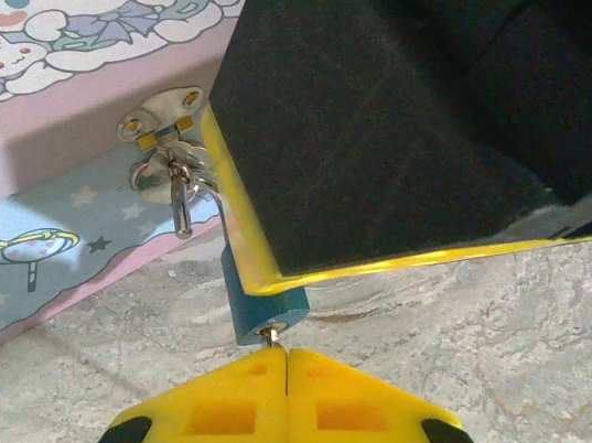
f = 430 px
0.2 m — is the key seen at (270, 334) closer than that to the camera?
yep
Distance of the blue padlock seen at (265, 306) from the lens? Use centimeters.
9.2 cm or so.
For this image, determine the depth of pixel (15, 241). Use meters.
Around 0.103 m.
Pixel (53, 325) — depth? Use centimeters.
Roughly 13.5 cm from the viewpoint.
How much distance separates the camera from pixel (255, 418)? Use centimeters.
6.9 cm.
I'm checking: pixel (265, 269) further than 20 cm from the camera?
nope
